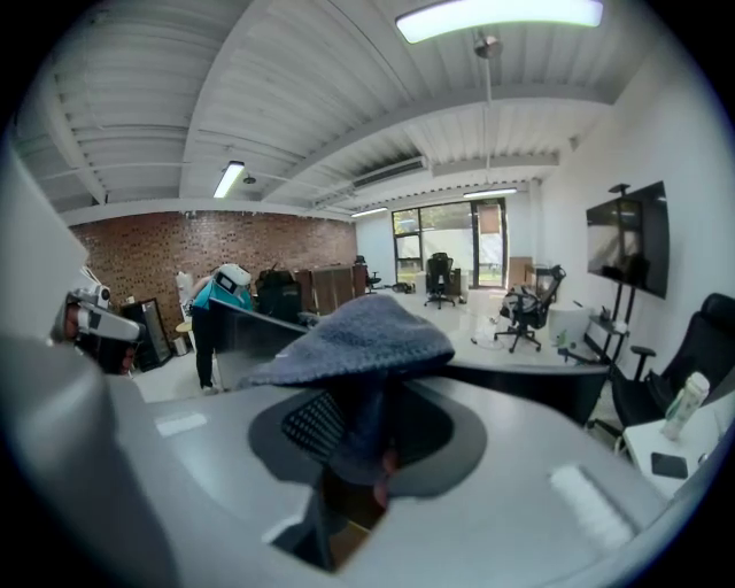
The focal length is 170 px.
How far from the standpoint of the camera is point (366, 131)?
1.679 metres

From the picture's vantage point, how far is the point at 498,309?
2918mm

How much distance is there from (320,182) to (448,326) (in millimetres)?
3736

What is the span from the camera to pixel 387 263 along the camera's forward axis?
5891mm

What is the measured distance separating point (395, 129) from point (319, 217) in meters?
3.540

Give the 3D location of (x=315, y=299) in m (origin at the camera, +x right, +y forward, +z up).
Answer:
(-1.001, 3.007, -0.210)

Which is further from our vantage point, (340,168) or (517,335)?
(340,168)

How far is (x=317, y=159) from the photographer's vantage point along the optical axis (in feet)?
7.133

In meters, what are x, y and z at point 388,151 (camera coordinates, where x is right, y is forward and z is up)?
(0.284, 2.350, 2.198)

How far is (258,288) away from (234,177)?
1.555 metres

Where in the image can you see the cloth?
(357, 335)

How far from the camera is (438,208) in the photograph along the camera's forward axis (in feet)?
15.471

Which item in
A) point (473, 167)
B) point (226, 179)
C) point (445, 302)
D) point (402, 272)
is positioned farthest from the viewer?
point (402, 272)

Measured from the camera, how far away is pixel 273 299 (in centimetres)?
182.7

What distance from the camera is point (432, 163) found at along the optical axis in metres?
2.745

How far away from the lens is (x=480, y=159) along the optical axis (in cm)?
239.6

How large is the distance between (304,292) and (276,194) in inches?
97.82

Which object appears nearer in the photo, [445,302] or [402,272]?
[445,302]
